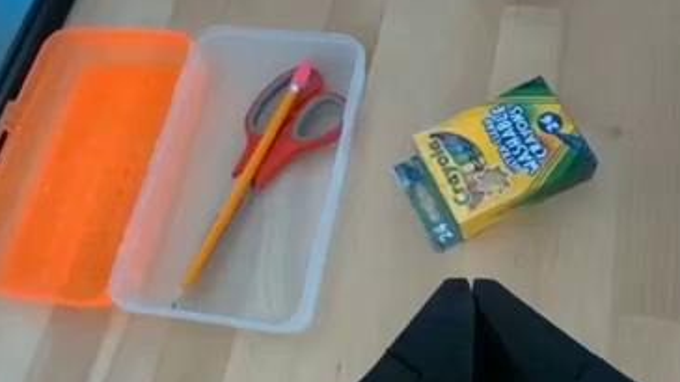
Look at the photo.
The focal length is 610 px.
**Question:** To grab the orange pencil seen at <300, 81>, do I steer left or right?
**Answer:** left

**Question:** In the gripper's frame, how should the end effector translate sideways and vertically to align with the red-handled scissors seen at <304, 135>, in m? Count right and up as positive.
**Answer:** [-0.092, -0.045]

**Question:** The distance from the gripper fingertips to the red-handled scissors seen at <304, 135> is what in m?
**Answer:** 0.350

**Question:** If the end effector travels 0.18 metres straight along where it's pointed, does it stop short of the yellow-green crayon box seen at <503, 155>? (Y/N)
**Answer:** Y

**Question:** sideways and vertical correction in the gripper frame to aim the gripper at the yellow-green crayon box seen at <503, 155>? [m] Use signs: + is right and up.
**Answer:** [+0.046, -0.046]

